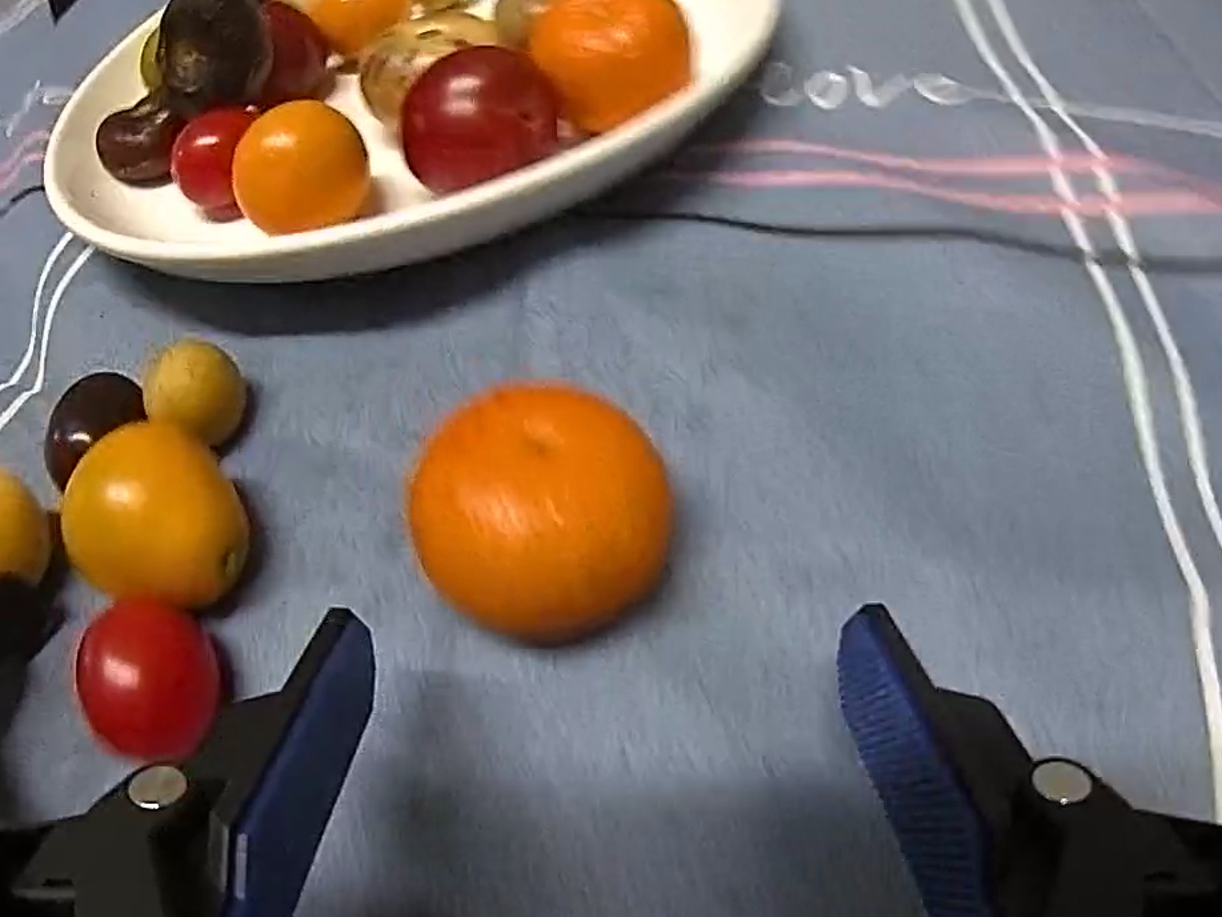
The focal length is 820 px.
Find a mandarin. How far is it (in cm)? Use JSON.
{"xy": [540, 511], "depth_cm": 12.3}
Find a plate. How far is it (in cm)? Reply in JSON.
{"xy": [741, 21], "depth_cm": 22.3}
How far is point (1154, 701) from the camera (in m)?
0.119
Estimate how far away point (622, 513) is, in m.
0.126
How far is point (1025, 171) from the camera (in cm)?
20.2
